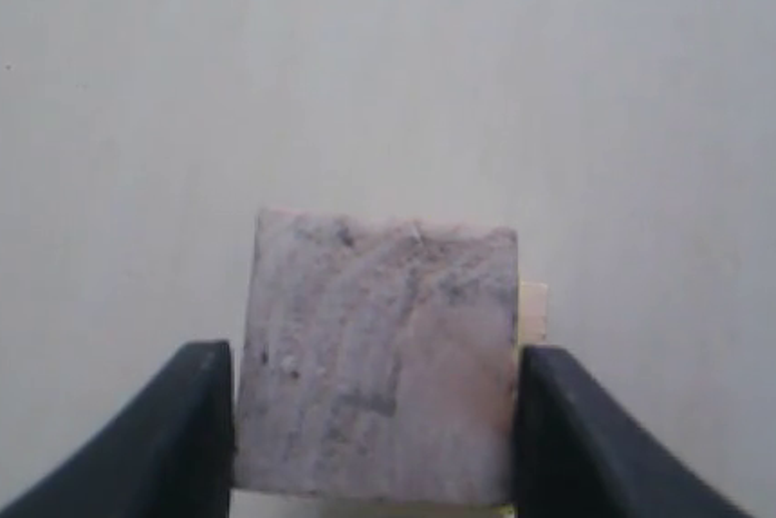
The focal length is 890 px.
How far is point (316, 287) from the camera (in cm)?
11.8
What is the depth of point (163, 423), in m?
0.097
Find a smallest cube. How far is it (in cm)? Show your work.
Location: (379, 360)
Edge pixels: (245, 349), (515, 370)
Size in pixels = sqrt((515 - 245)**2 + (370 - 349)**2) = 271 px
Physical size ~ 3.5 cm
Distance from the camera = focal length * physical size / size in pixels = 890 * 3.5 / 271 = 11.5 cm
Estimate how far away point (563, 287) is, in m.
0.370
